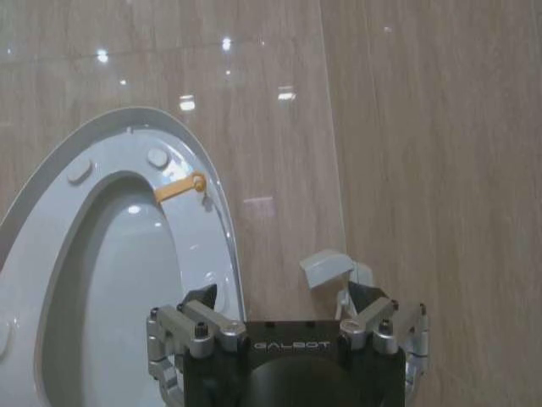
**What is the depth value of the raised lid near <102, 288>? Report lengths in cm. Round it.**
46 cm.

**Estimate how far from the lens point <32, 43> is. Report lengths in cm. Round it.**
72 cm.

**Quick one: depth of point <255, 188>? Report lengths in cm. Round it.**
75 cm.

